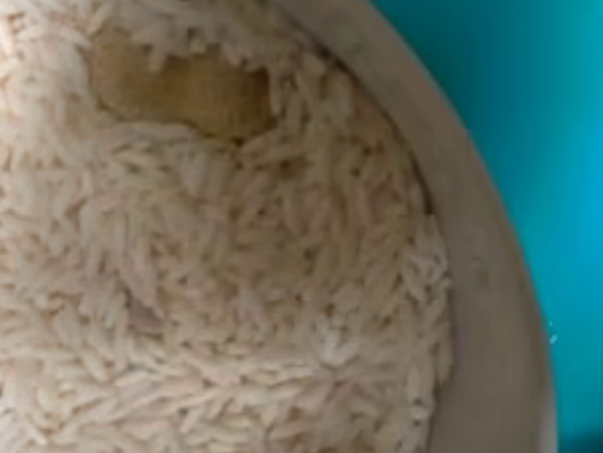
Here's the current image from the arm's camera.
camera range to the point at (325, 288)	4.5 inches
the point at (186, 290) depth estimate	4.6 inches
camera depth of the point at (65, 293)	4.8 inches
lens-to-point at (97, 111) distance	4.5 inches
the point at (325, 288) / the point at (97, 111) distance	1.4 inches
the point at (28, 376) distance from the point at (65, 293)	0.5 inches
